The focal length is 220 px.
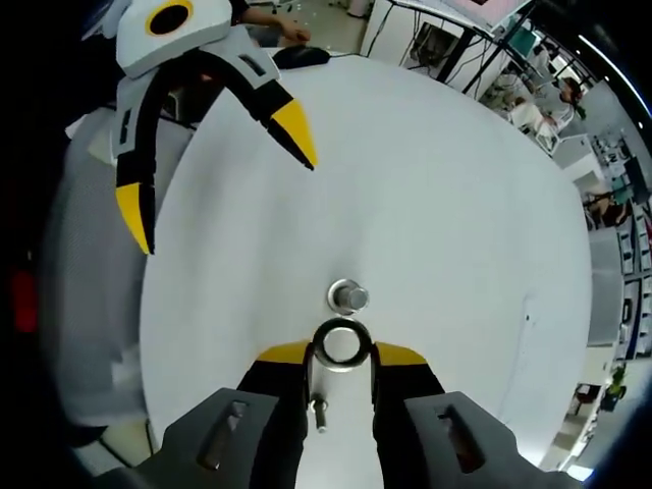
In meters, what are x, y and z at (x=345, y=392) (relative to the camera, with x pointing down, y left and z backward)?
(0.156, -0.013, -0.198)

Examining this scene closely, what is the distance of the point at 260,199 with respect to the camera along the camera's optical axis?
0.229 metres

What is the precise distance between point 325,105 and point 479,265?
0.317 metres

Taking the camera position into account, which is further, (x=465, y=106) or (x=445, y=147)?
(x=465, y=106)

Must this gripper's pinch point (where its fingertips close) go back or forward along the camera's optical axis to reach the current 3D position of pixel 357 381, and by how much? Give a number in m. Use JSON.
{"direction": "forward", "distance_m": 0.077}

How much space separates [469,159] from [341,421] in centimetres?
41.9

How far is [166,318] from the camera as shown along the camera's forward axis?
188 millimetres

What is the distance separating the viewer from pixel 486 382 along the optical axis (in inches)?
8.54

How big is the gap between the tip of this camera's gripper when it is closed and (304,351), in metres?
0.037

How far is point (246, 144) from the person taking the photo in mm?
242

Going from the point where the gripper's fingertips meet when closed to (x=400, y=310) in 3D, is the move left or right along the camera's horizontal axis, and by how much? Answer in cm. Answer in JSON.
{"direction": "right", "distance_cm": 7.0}

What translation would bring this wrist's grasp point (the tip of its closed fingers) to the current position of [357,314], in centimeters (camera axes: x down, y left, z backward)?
(0.6, -2.0, -9.2)

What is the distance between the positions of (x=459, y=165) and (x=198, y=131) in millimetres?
402

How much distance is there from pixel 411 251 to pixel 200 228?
24.5 centimetres

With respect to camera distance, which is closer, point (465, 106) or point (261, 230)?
point (261, 230)

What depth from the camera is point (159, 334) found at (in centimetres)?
18.2

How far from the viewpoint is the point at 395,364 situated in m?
0.080

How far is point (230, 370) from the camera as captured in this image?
0.617ft

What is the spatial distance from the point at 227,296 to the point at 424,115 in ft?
1.289

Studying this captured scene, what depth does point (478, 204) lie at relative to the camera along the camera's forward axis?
10.60 inches

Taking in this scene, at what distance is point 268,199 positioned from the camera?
0.231 meters

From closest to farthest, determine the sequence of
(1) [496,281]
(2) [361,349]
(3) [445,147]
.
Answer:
1. (2) [361,349]
2. (1) [496,281]
3. (3) [445,147]

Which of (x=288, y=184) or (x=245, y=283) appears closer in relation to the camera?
(x=245, y=283)

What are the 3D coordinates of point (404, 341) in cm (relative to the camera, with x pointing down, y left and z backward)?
(10.3, -7.9, -21.7)

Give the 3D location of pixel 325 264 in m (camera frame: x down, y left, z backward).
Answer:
(0.016, 0.009, -0.224)

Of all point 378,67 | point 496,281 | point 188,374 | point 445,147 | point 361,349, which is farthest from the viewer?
point 378,67

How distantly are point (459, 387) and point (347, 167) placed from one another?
1.076ft
